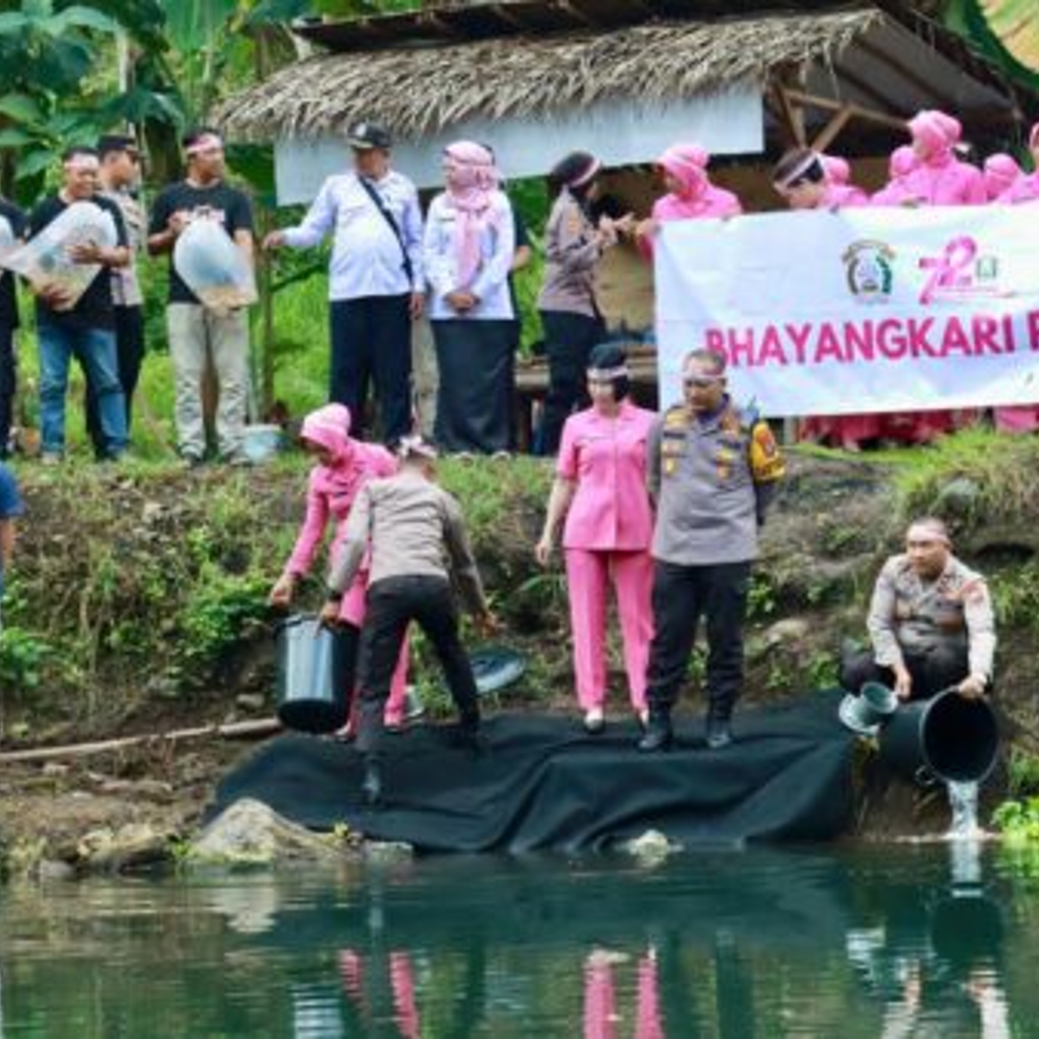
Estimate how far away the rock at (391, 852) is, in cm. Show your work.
Edges: (360, 851), (414, 853)
Real size ≈ 25.1 cm
Size in pixels = √((414 − 360)² + (853 − 851)²) = 54 px
Focal length ≈ 3470 px
Depth = focal length × real size ÷ size in pixels = 3470 × 25.1 ÷ 54 = 1612.9 cm
